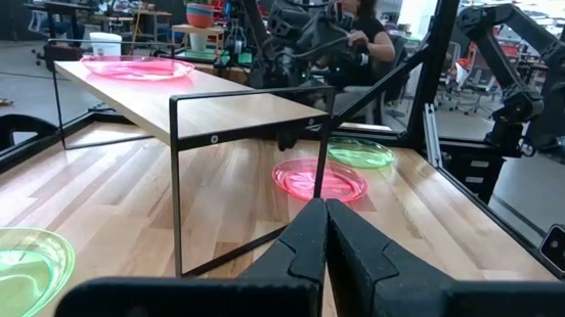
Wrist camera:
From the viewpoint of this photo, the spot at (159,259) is 0.35 m away.
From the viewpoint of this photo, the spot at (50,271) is 0.32 m away.
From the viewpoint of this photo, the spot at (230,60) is 1.85 m away.
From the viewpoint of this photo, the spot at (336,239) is 0.08 m away.
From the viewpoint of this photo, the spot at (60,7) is 4.42 m away.
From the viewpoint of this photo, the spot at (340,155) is 0.68 m away.
